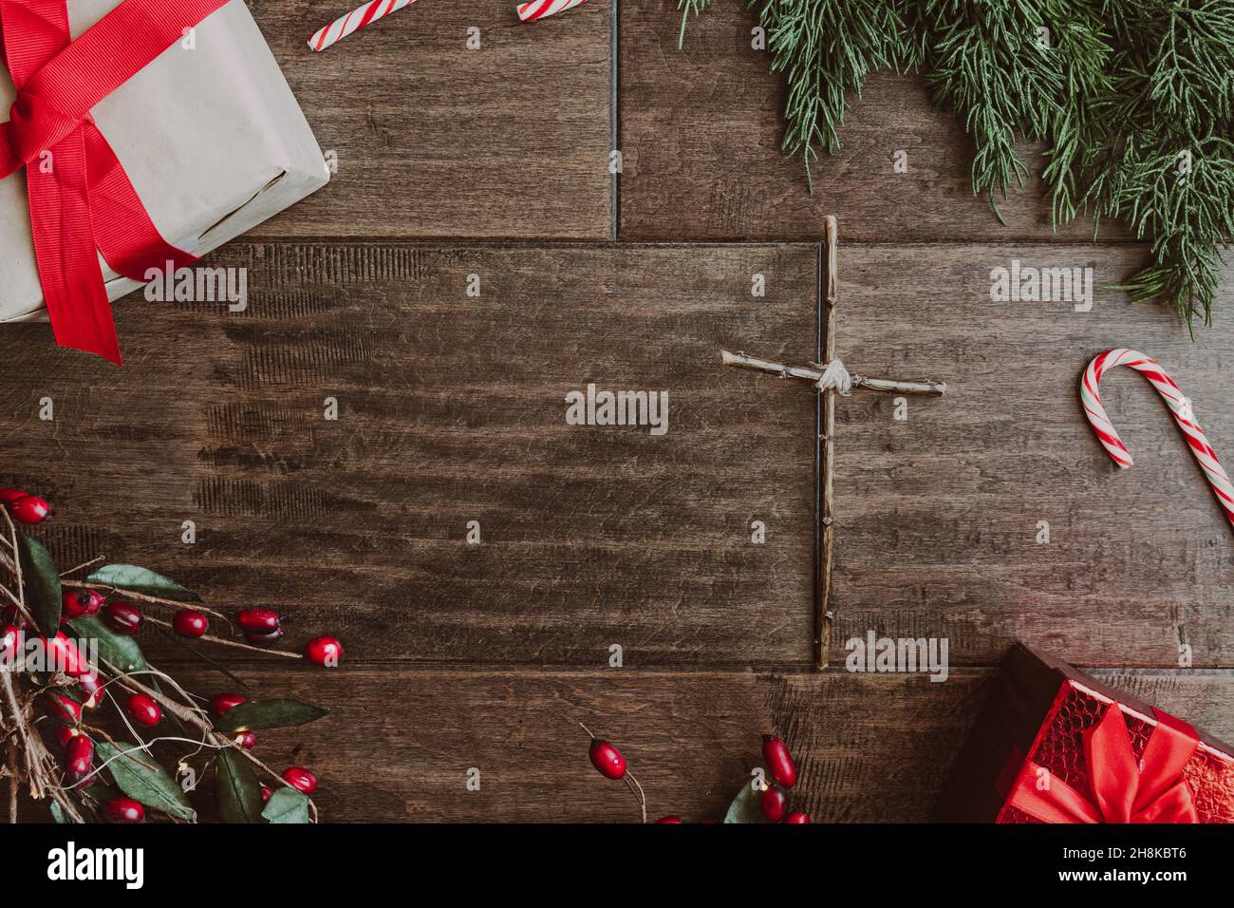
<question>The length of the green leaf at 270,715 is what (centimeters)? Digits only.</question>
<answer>3.6</answer>
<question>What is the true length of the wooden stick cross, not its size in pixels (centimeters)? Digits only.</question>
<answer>14.8</answer>
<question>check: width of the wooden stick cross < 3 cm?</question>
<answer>no</answer>
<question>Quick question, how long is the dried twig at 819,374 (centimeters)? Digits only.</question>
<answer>7.3</answer>
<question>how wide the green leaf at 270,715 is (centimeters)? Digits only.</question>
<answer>0.9</answer>
